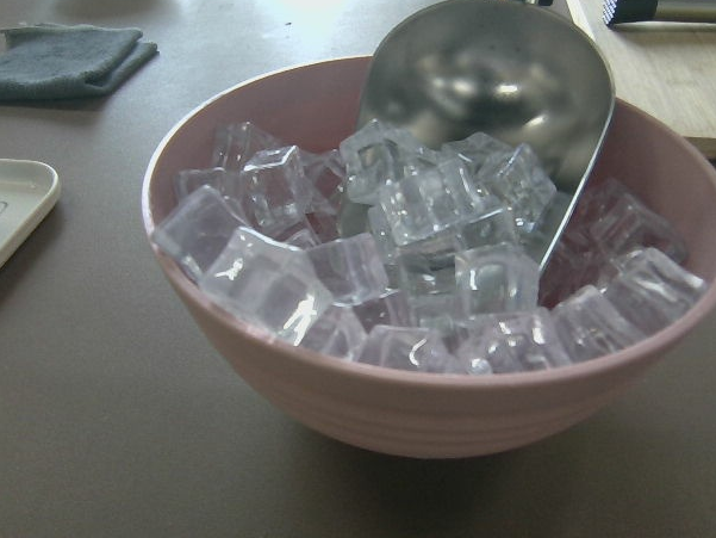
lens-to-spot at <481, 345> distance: 0.154m
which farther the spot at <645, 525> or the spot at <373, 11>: the spot at <373, 11>
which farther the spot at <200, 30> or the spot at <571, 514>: the spot at <200, 30>
